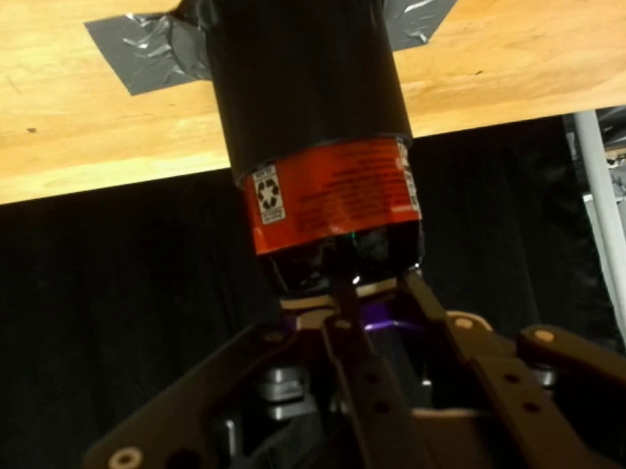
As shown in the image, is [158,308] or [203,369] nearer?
[203,369]

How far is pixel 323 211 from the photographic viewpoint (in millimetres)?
160

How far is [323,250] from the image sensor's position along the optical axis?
0.162 meters

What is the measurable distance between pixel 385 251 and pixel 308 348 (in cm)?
5.2

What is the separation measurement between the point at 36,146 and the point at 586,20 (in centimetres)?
35.1

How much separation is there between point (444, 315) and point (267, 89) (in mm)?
96

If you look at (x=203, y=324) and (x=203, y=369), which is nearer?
(x=203, y=369)

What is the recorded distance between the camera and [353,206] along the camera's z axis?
159mm

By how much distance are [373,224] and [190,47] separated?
0.123 meters

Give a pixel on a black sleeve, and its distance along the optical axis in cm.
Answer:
(308, 78), 16.6 cm

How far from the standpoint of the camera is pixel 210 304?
0.627m

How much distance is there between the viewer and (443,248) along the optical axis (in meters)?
0.778

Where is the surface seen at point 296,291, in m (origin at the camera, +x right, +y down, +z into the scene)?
(-0.006, 0.020, 0.165)

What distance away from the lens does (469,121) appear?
1.572 ft

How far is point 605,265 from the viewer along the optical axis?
2.843ft

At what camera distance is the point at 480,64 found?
0.339 meters

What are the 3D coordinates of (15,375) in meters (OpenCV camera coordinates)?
(-0.348, 0.165, 0.542)

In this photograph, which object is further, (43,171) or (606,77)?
(606,77)

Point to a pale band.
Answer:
[306,302]
